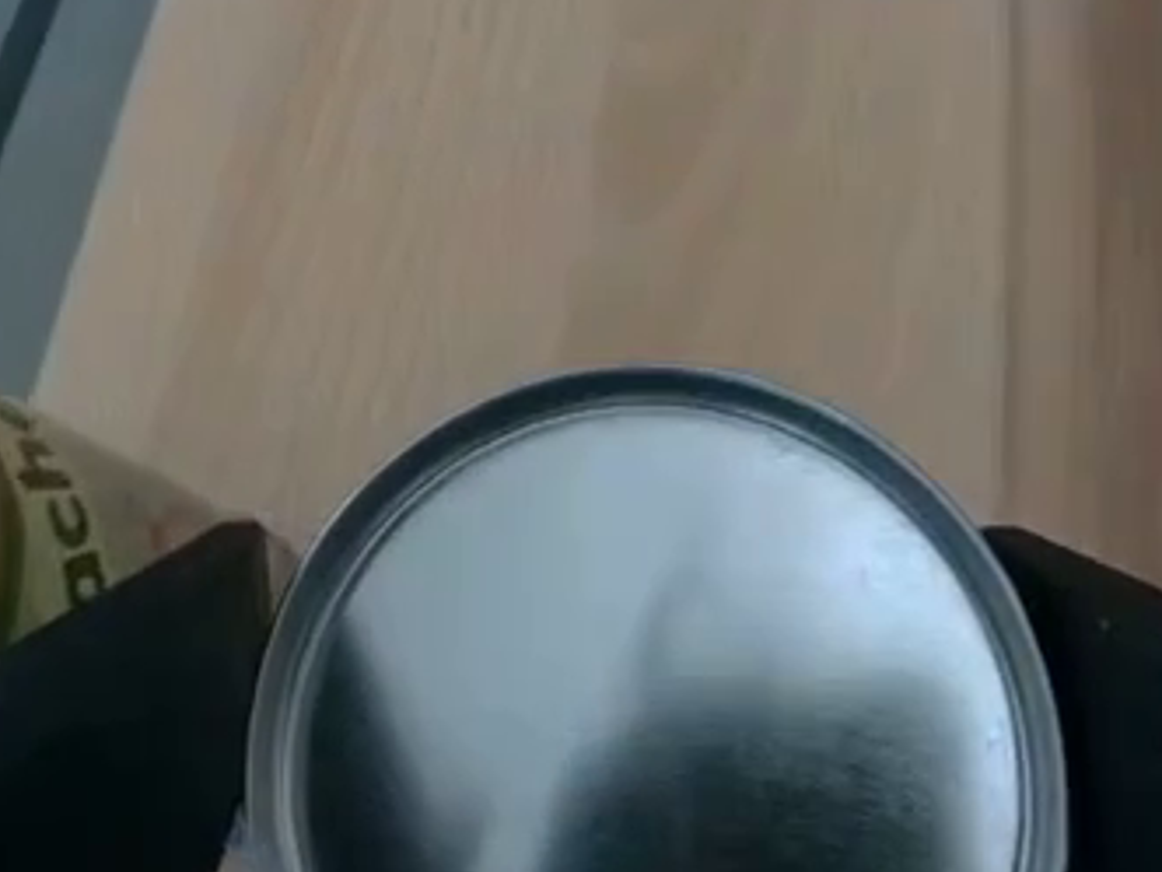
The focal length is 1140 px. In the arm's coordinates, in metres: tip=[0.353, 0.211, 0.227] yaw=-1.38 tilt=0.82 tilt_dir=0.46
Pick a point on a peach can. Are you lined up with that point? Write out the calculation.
Peach can: at (649, 695)
Going straight down, the gripper lands at: (647, 591)
Error right in the picture ≈ 0.002 m
Error up in the picture ≈ -0.013 m
Picture right, in the arm's axes = (cos(yaw), sin(yaw)) = (cos(-1.38), sin(-1.38)) = (0.190, -0.982)
Picture up, in the arm's axes = (-sin(yaw), cos(yaw)) = (0.982, 0.190)
Move = error right × picture right + error up × picture up = 0.002 × (0.190, -0.982) + (-0.013) × (0.982, 0.190) = (-0.012, -0.004) m
Goal = tip + move = (0.353, 0.211) + (-0.012, -0.004) = (0.341, 0.207) m
Distance to move = √((-0.012)² + (-0.004)²) = 0.013 m
Lined up (within 0.02 m)? 0.013 < 0.02, so yes
